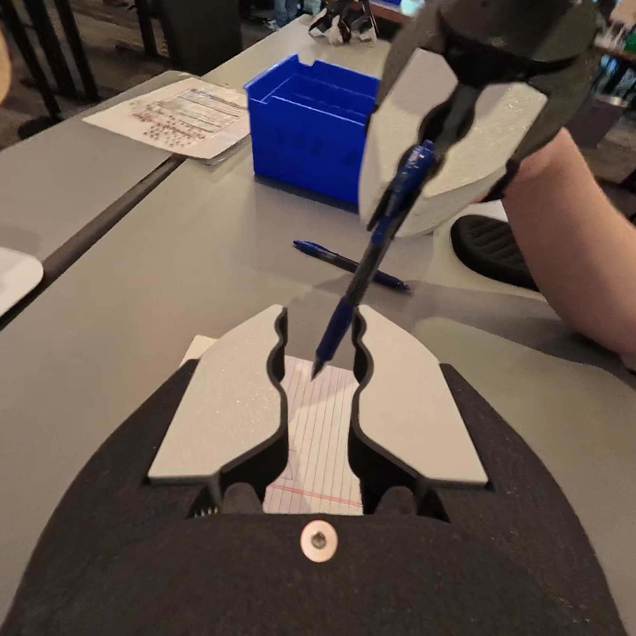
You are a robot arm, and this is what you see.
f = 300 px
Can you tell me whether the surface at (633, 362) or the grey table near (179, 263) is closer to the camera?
The grey table near (179, 263).

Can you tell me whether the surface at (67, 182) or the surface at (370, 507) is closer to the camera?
The surface at (370, 507).

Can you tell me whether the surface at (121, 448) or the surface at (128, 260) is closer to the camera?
The surface at (121, 448).

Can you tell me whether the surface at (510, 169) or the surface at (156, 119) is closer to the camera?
The surface at (510, 169).

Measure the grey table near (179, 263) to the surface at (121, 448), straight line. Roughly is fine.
0.28 metres.

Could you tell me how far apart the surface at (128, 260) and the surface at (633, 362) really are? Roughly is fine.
0.72 metres.

